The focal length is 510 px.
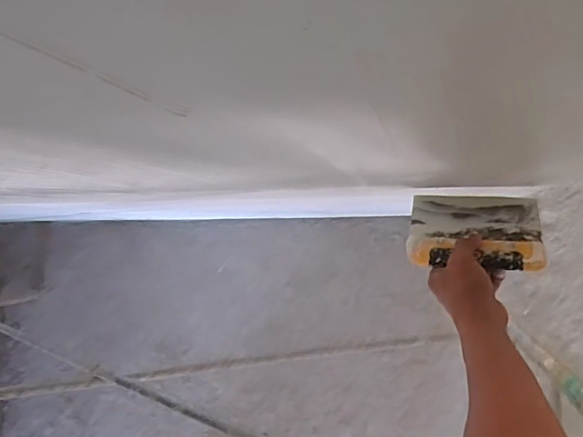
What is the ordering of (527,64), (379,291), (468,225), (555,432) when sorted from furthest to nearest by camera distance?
(379,291) → (468,225) → (527,64) → (555,432)

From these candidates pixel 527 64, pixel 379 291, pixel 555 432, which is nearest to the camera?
pixel 555 432

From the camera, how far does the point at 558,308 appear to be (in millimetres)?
1732

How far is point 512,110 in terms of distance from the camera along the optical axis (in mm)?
548

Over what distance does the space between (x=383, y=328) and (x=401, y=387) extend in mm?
237

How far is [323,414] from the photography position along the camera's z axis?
197.3cm

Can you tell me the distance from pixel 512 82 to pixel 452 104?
6.6 cm

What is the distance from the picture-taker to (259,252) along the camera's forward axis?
6.648 feet

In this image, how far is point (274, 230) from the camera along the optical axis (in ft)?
6.591

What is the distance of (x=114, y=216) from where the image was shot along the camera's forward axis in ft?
5.633

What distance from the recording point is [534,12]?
1.673 feet

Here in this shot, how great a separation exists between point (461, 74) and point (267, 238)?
1506 mm

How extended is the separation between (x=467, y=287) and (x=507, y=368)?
9.0 cm

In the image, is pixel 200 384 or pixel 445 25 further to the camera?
pixel 200 384

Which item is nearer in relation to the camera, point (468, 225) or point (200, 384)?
point (468, 225)

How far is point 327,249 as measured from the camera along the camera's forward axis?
1939 millimetres

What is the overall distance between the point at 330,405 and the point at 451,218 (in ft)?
5.026

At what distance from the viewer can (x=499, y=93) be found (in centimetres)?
54.6

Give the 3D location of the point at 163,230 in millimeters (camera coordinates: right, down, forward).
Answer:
(-521, 52, 2136)

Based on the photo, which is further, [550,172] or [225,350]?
[225,350]

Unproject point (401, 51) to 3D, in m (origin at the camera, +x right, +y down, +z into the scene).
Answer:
(0.121, -0.181, 0.548)

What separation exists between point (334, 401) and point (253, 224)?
2.487 ft

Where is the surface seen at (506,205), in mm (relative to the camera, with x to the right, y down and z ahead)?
(263, -16, 604)
